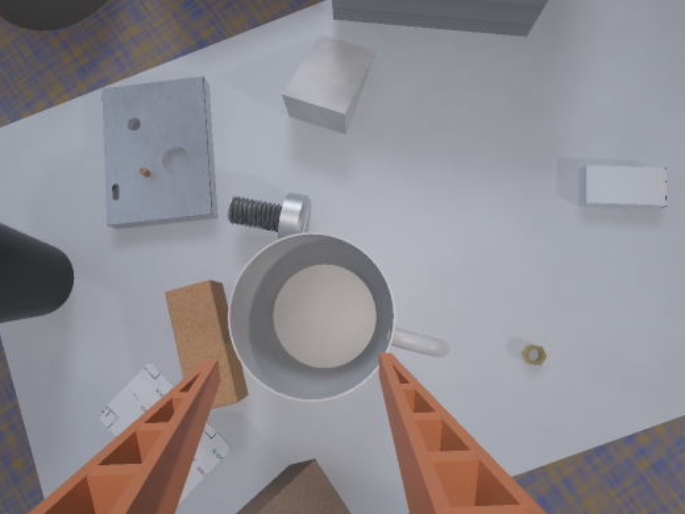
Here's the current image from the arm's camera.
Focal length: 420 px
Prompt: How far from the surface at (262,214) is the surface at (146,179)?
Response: 9.6cm

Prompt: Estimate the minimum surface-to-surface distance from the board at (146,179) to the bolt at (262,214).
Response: 1.6cm

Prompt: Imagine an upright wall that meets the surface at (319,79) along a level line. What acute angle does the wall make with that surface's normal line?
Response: 25 deg

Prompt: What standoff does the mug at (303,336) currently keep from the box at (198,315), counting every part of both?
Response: 2.6cm

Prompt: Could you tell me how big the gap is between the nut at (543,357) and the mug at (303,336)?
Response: 6.8cm

